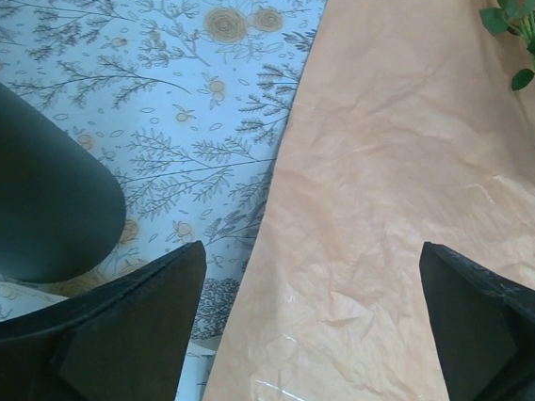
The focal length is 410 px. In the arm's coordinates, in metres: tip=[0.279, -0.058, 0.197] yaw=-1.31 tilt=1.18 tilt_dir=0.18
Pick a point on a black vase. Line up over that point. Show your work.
Black vase: pixel (20, 198)
Where the gripper would land: (269, 291)
Error right in the picture ~ -0.127 m
Error up in the picture ~ 0.030 m
Picture right, in the arm's axes = (cos(yaw), sin(yaw)) = (cos(-1.31), sin(-1.31)) = (0.258, -0.966)
Picture up, in the arm's axes = (-sin(yaw), cos(yaw)) = (0.966, 0.258)
Move = error right * picture right + error up * picture up = -0.127 * (0.258, -0.966) + 0.030 * (0.966, 0.258) = (-0.004, 0.130) m
Target = tip + move = (0.279, -0.058) + (-0.004, 0.130) = (0.275, 0.072) m
Distance to move = sqrt((-0.004)**2 + 0.130**2) = 0.130 m
Already lined up (within 0.02 m)? 0.130 >= 0.02, so no
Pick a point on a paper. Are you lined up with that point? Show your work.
Paper: pixel (416, 146)
Where the gripper would land: (269, 291)
Error right in the picture ~ 0.134 m
Error up in the picture ~ 0.137 m
Picture right, in the arm's axes = (cos(yaw), sin(yaw)) = (cos(-1.31), sin(-1.31)) = (0.258, -0.966)
Picture up, in the arm's axes = (-sin(yaw), cos(yaw)) = (0.966, 0.258)
Move = error right * picture right + error up * picture up = 0.134 * (0.258, -0.966) + 0.137 * (0.966, 0.258) = (0.167, -0.094) m
Target = tip + move = (0.279, -0.058) + (0.167, -0.094) = (0.446, -0.152) m
Distance to move = sqrt(0.167**2 + (-0.094)**2) = 0.192 m
Lined up (within 0.02 m)? 0.192 >= 0.02, so no
